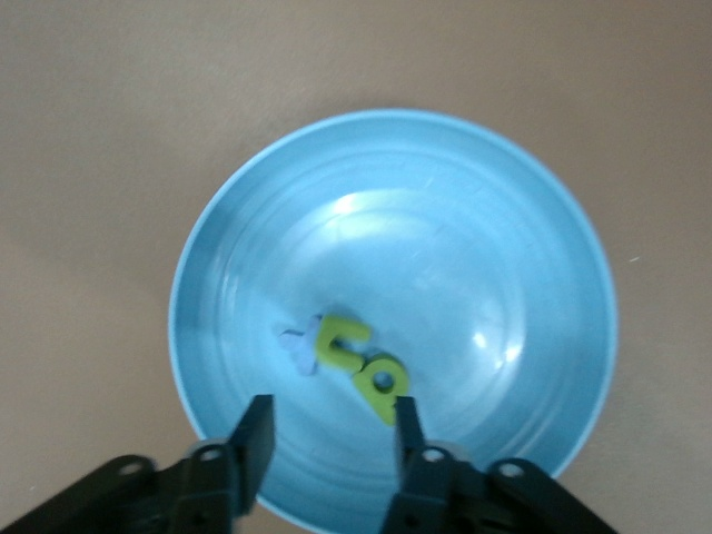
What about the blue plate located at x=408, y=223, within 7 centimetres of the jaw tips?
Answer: no
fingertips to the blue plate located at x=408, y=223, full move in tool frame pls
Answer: 3.4 centimetres to the right, then 8.1 centimetres up, then 4.9 centimetres forward
